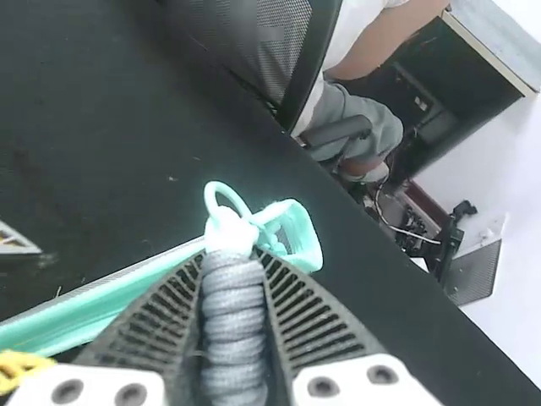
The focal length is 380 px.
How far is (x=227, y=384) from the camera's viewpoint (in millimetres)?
89

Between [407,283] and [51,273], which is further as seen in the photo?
[407,283]

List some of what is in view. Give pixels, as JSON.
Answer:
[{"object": "office chair", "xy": [246, 42]}, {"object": "grey zipper pull cord", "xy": [228, 304]}]

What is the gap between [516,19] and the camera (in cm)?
115.6

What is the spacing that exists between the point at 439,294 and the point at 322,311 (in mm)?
417

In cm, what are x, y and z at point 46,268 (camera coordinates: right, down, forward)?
(-17.7, 5.0, 29.4)

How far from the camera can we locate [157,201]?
14.27 inches

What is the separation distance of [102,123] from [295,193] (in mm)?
216

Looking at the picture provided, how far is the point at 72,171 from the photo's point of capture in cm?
34.1

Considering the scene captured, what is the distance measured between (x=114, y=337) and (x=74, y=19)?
1.512 ft

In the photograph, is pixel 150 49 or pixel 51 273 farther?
pixel 150 49

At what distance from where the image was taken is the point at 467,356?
0.434m

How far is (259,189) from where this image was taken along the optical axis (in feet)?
1.392

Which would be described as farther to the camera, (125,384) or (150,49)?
(150,49)

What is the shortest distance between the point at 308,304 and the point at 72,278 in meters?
0.262

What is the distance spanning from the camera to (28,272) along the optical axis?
0.942ft

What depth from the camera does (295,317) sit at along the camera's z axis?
0.317ft

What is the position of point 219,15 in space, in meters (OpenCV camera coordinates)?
(-0.078, -0.255, 0.521)
